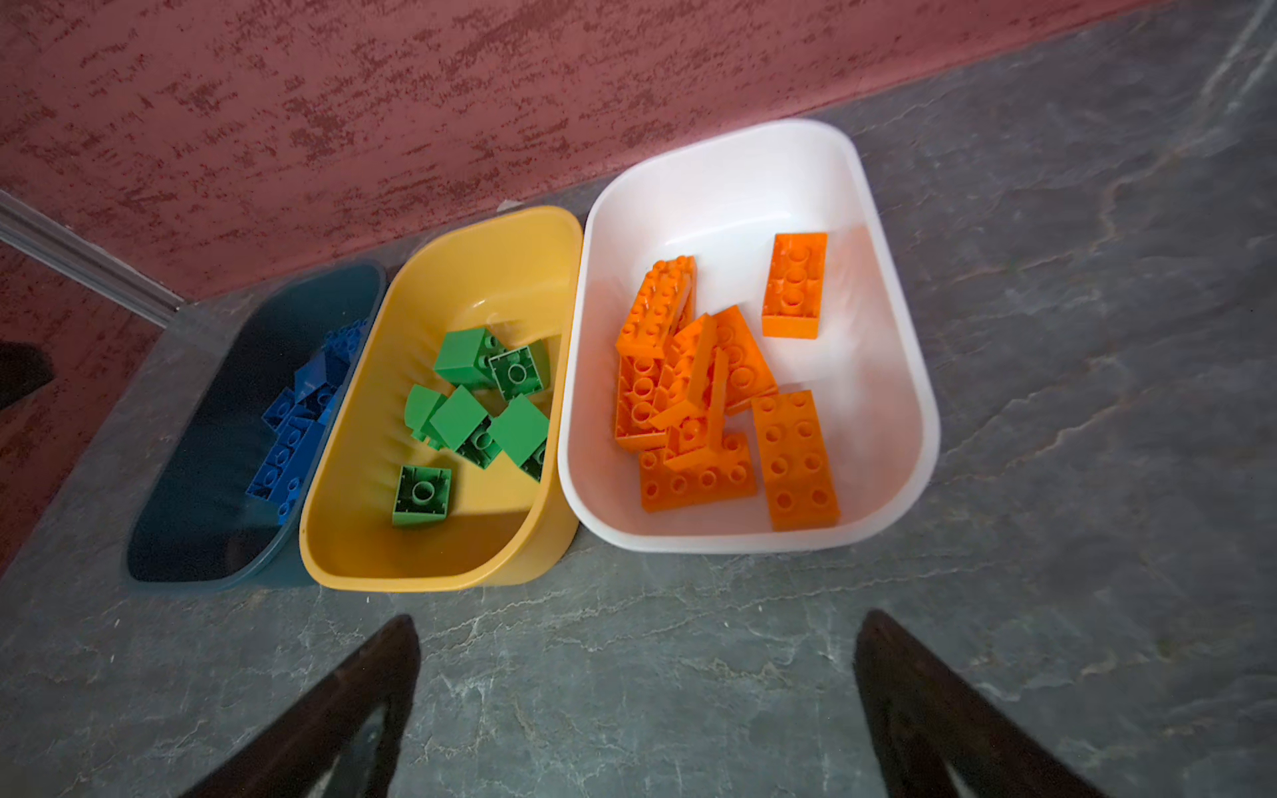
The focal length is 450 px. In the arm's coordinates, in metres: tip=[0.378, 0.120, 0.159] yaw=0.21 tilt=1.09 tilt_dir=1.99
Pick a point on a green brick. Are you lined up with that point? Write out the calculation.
Green brick: at (467, 347)
Where the gripper would land, going straight down: (739, 673)
Offset right in the picture ≈ -0.164 m
Offset up in the picture ≈ 0.193 m
Picture right, in the arm's axes = (cos(yaw), sin(yaw)) = (cos(0.21), sin(0.21)) = (0.978, 0.208)
Picture up, in the arm's axes = (-sin(yaw), cos(yaw)) = (-0.208, 0.978)
Move = offset right × picture right + offset up × picture up = -0.164 × (0.978, 0.208) + 0.193 × (-0.208, 0.978) = (-0.201, 0.155) m
Target = tip + move = (0.378, 0.120) + (-0.201, 0.155) = (0.177, 0.275) m
Length of the move = √((-0.201)² + 0.155²) = 0.254 m
Lined up (within 0.02 m)? 0.254 ≥ 0.02, so no
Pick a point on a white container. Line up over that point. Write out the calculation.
White container: at (707, 201)
Where the gripper would land, going straight down: (739, 673)
Offset right in the picture ≈ 0.020 m (measured parallel to the ground, though from here the point appears left of the landing spot)
Offset up in the picture ≈ 0.271 m
Picture right, in the arm's axes = (cos(yaw), sin(yaw)) = (cos(0.21), sin(0.21)) = (0.978, 0.208)
Picture up, in the arm's axes = (-sin(yaw), cos(yaw)) = (-0.208, 0.978)
Move = offset right × picture right + offset up × picture up = 0.020 × (0.978, 0.208) + 0.271 × (-0.208, 0.978) = (-0.037, 0.269) m
Target = tip + move = (0.378, 0.120) + (-0.037, 0.269) = (0.341, 0.389) m
Length of the move = √((-0.037)² + 0.269²) = 0.272 m
Already lined up (within 0.02 m)? 0.272 ≥ 0.02, so no
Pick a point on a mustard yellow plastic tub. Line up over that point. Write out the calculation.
Mustard yellow plastic tub: at (494, 275)
Where the gripper would land, going straight down: (739, 673)
Offset right in the picture ≈ -0.160 m
Offset up in the picture ≈ 0.268 m
Picture right, in the arm's axes = (cos(yaw), sin(yaw)) = (cos(0.21), sin(0.21)) = (0.978, 0.208)
Picture up, in the arm's axes = (-sin(yaw), cos(yaw)) = (-0.208, 0.978)
Move = offset right × picture right + offset up × picture up = -0.160 × (0.978, 0.208) + 0.268 × (-0.208, 0.978) = (-0.212, 0.229) m
Target = tip + move = (0.378, 0.120) + (-0.212, 0.229) = (0.166, 0.349) m
Length of the move = √((-0.212)² + 0.229²) = 0.312 m
Already lined up (within 0.02 m)? 0.312 ≥ 0.02, so no
